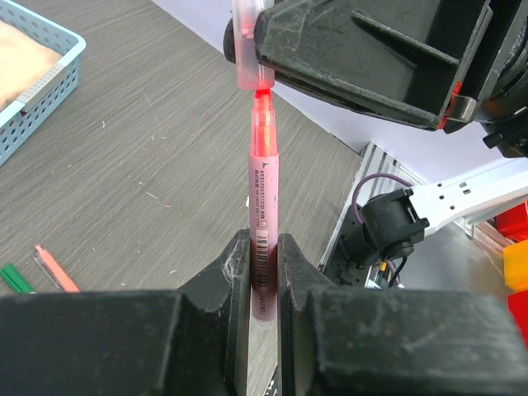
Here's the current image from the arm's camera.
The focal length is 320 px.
Q1. From this vantage point, how far off is the pink pen at (262, 156)? Use cm. Roughly is fine. Leave out the unit.
A1. 11

Q2. Jaw opening for the pink pen at (262, 156)? Use cm. Roughly is fine. Leave out the unit.
A2. 1

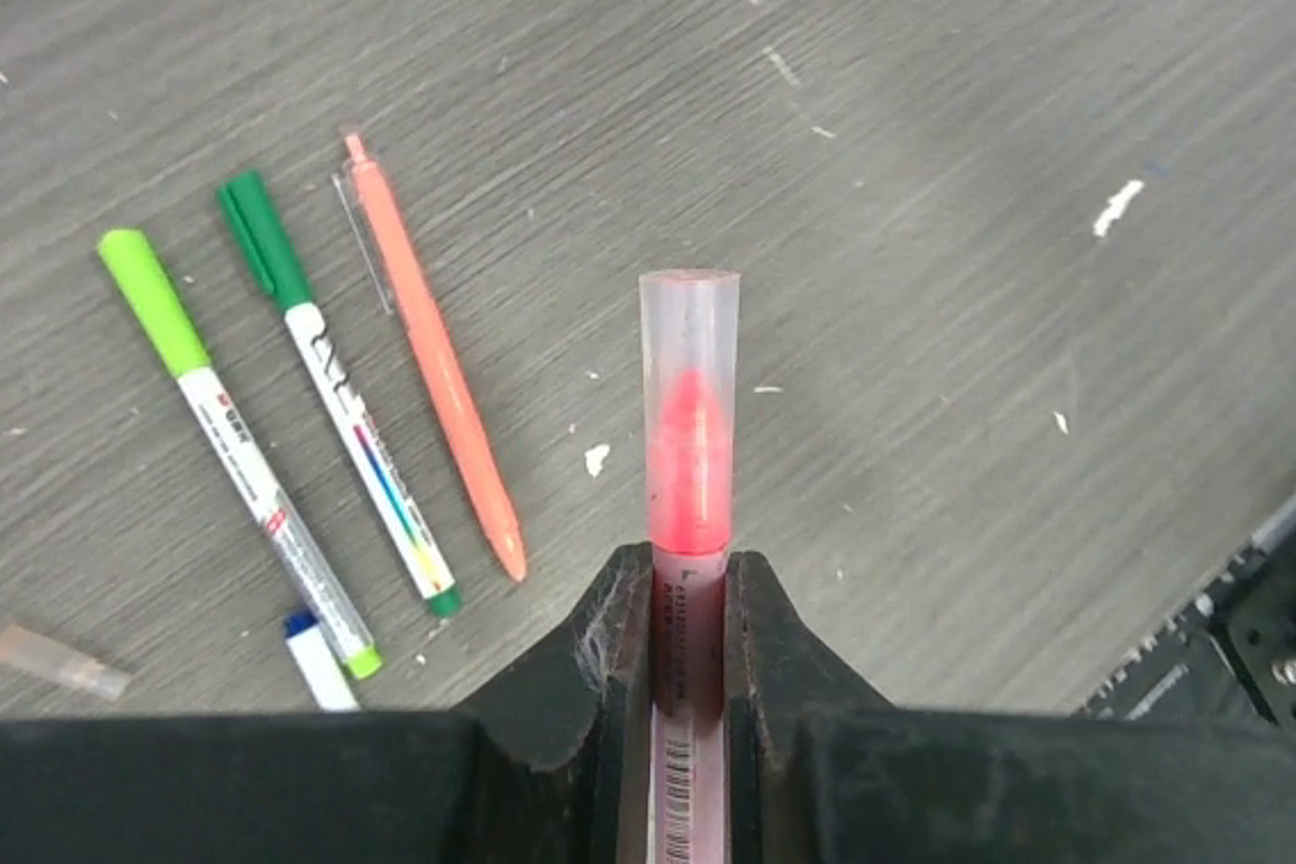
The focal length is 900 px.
Q3. From this vantage point, how far off is the orange pen? Use cm. Roughly is fine. Leave out the unit.
A3. 27

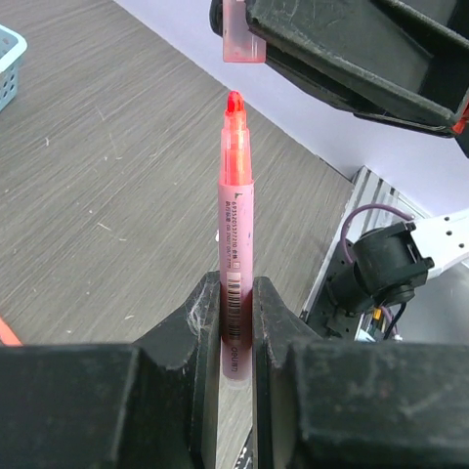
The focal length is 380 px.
Q4. From this vantage point, how far off is the pink pen at (234, 175)? Use cm. Roughly is fine. Leave out the unit.
A4. 11

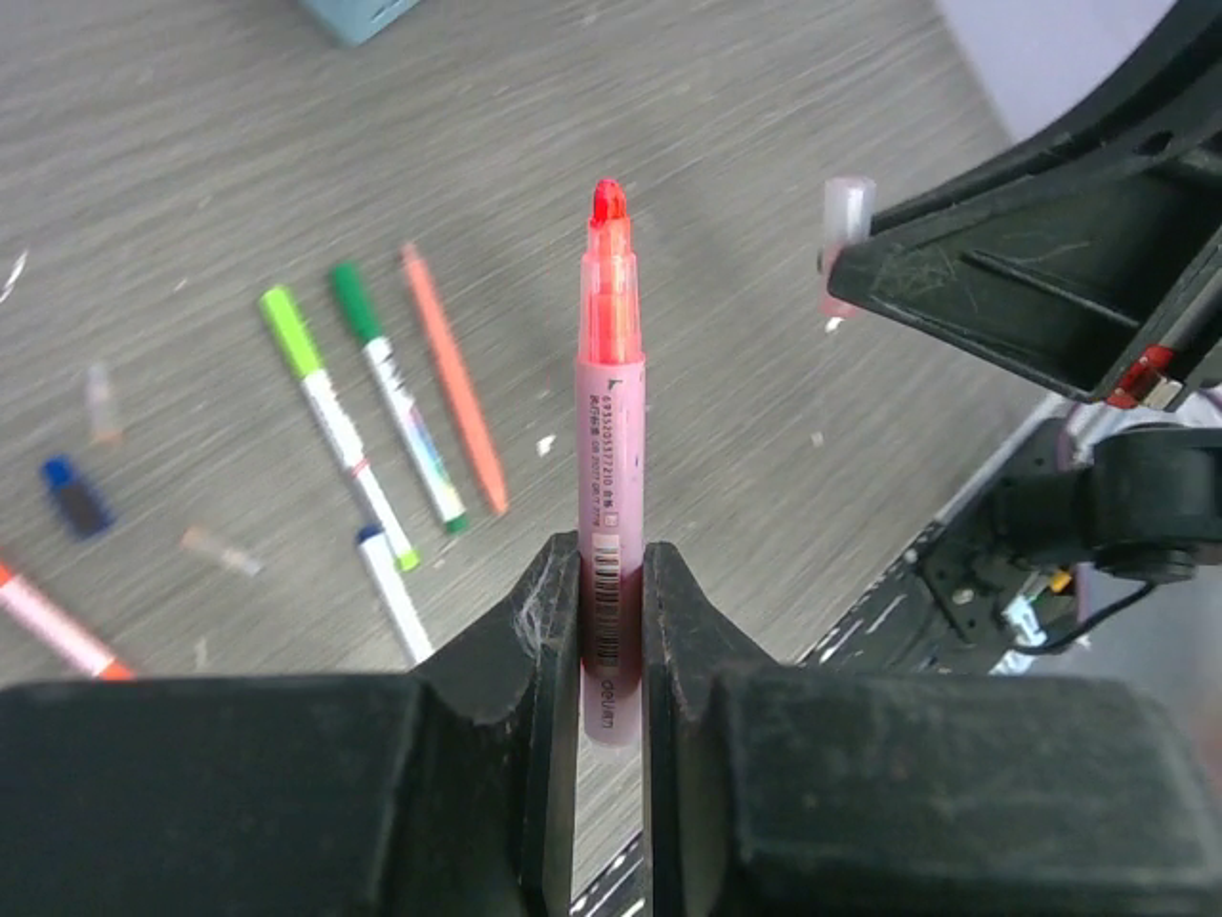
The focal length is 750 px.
Q5. From this vantage point, how far off is the pink pen at (608, 363)? Use cm. Roughly is fine. Leave out the unit.
A5. 11

